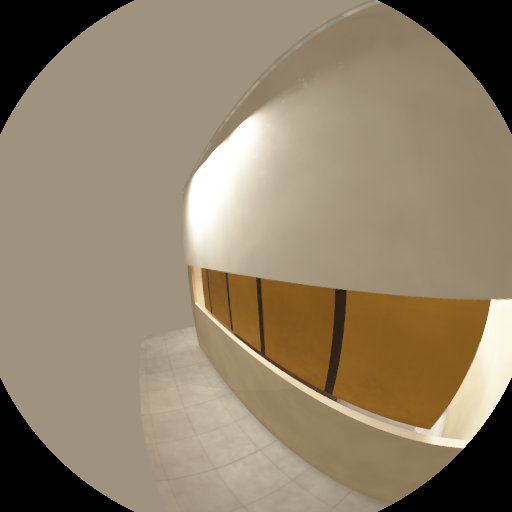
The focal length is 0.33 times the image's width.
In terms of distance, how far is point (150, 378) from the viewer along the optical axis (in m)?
1.531

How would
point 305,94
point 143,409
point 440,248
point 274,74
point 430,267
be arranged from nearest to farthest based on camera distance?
1. point 440,248
2. point 430,267
3. point 305,94
4. point 274,74
5. point 143,409

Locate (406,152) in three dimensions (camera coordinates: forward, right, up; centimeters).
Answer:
(24.5, 36.8, 25.3)

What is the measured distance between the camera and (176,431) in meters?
0.825

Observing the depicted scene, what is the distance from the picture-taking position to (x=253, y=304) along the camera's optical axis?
1.090 m

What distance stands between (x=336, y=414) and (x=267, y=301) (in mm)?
722

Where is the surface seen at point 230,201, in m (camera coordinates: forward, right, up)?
(1.029, -0.160, 0.343)

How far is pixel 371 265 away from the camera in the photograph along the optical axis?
377 mm

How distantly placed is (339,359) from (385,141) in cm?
77.9

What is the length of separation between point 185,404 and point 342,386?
65.40 inches

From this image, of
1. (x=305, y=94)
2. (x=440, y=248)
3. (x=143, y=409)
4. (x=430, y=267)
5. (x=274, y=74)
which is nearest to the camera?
(x=440, y=248)

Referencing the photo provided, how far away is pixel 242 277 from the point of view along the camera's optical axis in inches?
46.72

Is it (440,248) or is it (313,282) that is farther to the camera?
(313,282)

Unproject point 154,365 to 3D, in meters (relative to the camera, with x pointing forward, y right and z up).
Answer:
(1.835, -1.491, -1.609)

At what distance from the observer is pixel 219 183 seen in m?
1.171

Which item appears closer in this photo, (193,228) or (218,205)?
(218,205)

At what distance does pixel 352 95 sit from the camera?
30.5cm

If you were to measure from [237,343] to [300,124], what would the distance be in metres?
1.412

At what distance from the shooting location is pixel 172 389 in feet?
4.659

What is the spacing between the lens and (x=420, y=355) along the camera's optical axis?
0.288m

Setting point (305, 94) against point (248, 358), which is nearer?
point (305, 94)

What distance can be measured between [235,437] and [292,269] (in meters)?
1.548

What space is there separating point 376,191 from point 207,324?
203.3cm
